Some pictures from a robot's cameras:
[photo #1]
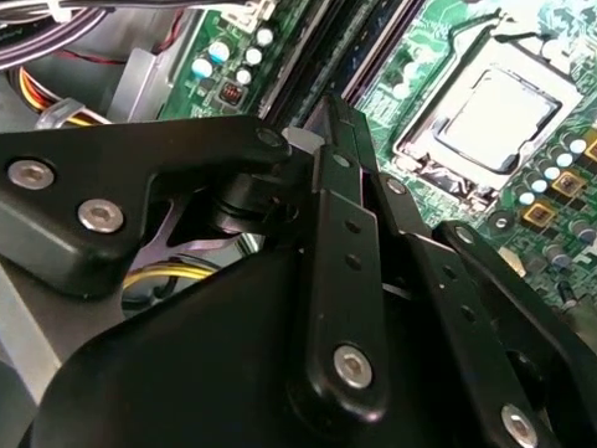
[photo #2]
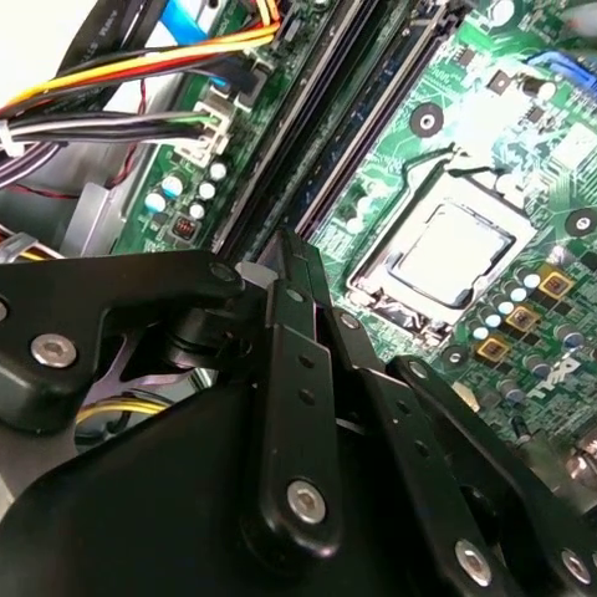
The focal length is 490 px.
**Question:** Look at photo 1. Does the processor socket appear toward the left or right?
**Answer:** right

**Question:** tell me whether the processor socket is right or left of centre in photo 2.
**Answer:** right

